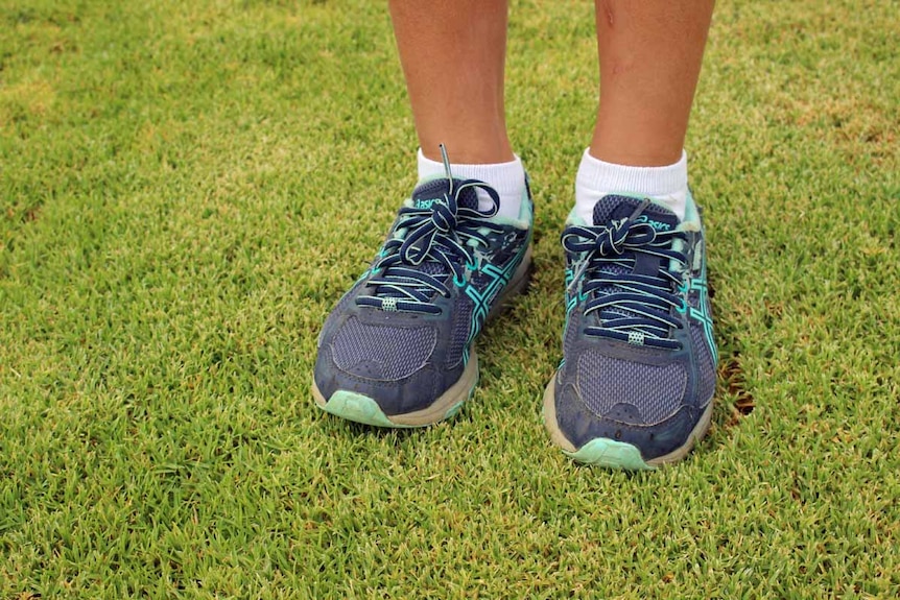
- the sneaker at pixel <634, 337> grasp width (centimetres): 9
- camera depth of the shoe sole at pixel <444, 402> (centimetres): 76
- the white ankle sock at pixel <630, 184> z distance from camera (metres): 0.76
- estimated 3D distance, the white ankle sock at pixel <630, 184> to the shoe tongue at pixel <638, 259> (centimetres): 5
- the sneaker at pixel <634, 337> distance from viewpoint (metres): 0.73
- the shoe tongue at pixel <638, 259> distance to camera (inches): 30
